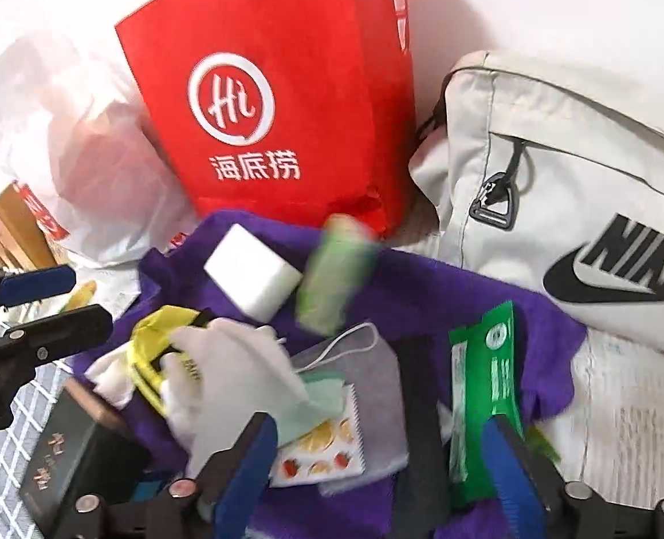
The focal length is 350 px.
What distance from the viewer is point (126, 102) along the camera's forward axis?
0.379 meters

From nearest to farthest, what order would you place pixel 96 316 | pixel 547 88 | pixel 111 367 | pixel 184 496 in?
pixel 184 496 → pixel 96 316 → pixel 547 88 → pixel 111 367

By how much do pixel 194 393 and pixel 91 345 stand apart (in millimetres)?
86

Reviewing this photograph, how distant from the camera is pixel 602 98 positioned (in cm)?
15.8

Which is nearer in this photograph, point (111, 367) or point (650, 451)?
point (650, 451)

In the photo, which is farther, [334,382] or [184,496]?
[334,382]

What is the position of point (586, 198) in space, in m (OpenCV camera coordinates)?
(0.157, -0.052, 0.178)

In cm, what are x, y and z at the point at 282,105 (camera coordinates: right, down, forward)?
(-4.0, -12.3, 24.3)

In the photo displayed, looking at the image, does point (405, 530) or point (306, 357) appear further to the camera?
point (306, 357)

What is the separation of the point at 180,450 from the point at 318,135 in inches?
9.35

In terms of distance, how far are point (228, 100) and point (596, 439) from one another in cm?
36.9

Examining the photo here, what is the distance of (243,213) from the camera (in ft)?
1.124

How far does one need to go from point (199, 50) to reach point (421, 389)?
11.84 inches

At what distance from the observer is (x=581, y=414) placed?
178mm

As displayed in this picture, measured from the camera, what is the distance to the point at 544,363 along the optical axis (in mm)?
179

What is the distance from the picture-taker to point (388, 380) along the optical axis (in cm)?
21.6

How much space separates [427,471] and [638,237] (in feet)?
0.663

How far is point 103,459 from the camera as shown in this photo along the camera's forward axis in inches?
7.03

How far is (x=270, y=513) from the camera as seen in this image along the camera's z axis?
17.4cm

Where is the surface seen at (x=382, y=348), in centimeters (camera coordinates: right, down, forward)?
(3.4, 5.3, 23.2)

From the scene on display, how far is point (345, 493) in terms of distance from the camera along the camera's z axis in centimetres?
17.6

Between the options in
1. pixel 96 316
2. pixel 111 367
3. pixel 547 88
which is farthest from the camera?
pixel 111 367
